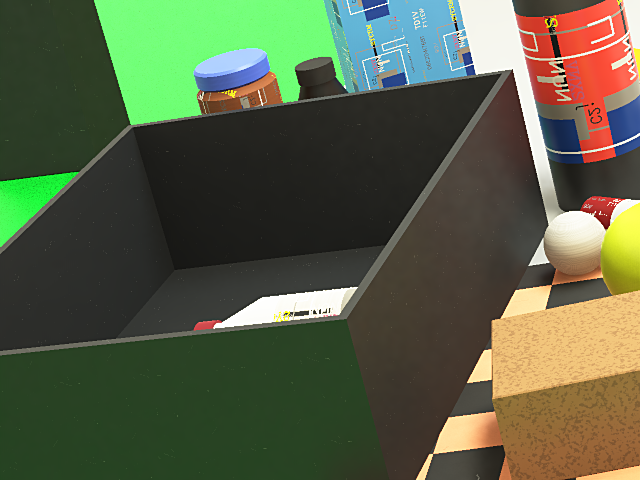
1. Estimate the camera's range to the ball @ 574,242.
~1.44 metres.
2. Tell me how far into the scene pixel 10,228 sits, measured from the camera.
~4.20 metres.
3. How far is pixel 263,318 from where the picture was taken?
~1.39 metres.
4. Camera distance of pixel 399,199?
~1.58 metres.
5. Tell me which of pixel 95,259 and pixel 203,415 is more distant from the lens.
Pixel 95,259.
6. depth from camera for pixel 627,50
~1.53 metres.
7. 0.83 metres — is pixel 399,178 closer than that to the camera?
No.
